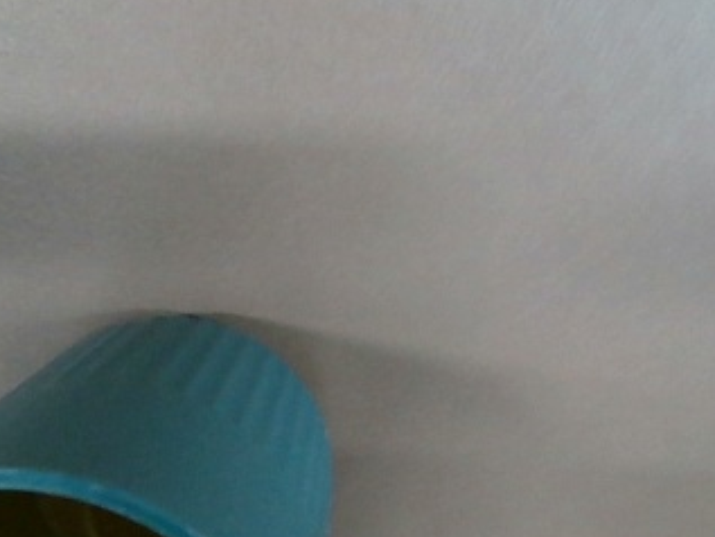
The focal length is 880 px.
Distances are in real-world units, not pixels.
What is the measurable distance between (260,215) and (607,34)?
0.083 meters

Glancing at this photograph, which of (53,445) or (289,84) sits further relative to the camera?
(289,84)

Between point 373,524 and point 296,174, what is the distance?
8.4 centimetres

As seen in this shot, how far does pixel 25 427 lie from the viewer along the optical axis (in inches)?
5.08

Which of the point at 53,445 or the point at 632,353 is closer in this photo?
the point at 53,445

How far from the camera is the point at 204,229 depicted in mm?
193

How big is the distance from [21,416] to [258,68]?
0.089m

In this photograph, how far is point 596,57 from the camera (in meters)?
0.183

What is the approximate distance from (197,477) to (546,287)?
0.097 meters

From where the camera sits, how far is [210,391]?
0.156 m

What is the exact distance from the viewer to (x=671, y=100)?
0.606 feet

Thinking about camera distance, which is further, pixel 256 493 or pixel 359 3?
pixel 359 3

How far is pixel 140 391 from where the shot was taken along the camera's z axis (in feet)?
0.480

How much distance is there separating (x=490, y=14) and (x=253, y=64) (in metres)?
0.051

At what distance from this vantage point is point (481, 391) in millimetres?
199

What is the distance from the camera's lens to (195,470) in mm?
128

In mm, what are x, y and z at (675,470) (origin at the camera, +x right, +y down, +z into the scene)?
(74, 47, 202)

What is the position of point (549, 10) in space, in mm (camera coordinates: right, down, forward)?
(40, -54, 182)

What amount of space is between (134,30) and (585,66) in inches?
3.76

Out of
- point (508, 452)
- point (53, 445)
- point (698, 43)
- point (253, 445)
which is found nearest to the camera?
point (53, 445)

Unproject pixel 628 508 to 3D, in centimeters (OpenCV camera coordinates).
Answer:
(6.4, 5.7, 20.4)

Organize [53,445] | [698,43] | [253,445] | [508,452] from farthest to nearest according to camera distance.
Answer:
[508,452] → [698,43] → [253,445] → [53,445]

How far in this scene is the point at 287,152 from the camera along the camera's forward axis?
7.46 inches
